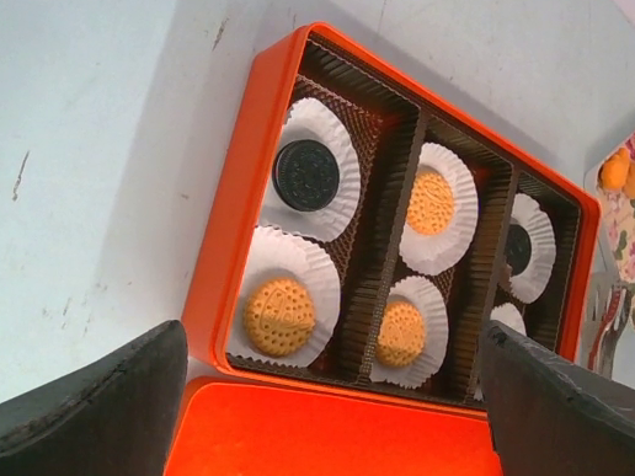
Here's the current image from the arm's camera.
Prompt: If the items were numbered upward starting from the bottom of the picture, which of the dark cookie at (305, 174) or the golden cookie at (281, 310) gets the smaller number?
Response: The golden cookie

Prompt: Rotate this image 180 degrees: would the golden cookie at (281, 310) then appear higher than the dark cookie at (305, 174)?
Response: Yes

